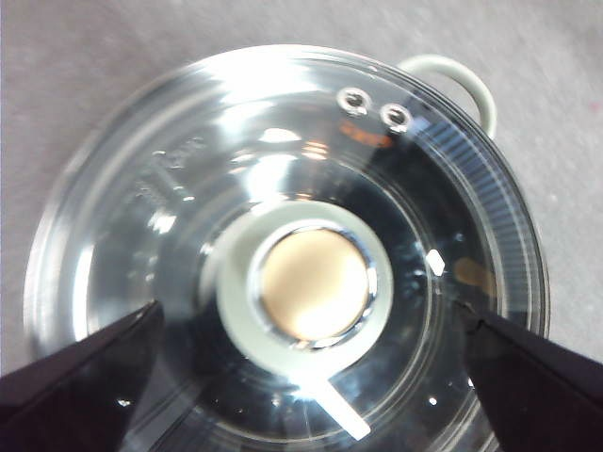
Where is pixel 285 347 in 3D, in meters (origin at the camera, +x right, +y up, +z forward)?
(-0.009, -0.047, 0.166)

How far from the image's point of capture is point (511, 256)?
22.2cm

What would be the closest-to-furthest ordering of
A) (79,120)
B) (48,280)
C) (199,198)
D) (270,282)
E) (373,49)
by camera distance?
(270,282)
(48,280)
(199,198)
(79,120)
(373,49)

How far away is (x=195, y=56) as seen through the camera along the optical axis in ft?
1.199

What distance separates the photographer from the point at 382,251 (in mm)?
169

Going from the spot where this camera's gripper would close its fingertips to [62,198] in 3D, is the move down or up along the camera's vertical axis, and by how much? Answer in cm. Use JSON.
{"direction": "up", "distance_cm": 4.0}

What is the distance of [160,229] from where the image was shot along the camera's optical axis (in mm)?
249

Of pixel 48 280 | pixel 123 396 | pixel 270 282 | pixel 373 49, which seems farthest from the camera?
pixel 373 49

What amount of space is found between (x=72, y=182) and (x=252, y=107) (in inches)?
3.71

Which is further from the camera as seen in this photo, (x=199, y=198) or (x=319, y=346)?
(x=199, y=198)

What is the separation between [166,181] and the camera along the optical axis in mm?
237

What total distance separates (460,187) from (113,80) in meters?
0.291

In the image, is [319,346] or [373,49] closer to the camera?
[319,346]

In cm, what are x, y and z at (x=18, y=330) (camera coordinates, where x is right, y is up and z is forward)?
(-21.8, -7.8, 32.3)

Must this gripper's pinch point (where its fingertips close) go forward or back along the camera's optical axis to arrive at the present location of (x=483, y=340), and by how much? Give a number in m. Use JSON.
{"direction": "back", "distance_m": 0.020}

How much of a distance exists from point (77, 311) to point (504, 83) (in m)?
0.380

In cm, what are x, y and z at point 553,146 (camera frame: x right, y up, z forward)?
(21.7, 7.1, 38.2)

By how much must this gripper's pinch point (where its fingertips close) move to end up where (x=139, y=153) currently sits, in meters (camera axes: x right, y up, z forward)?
(-0.084, 0.063, 0.082)

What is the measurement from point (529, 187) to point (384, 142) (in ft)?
0.645

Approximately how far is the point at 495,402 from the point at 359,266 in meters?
0.060

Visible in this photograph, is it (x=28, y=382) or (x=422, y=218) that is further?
(x=422, y=218)

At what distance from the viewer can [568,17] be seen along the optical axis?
40.6cm

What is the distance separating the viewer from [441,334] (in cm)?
26.6

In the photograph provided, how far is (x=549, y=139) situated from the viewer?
383 millimetres

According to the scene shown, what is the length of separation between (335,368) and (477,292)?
0.368ft

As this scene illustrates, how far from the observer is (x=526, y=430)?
0.097 meters

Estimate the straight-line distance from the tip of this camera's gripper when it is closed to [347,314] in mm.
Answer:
21
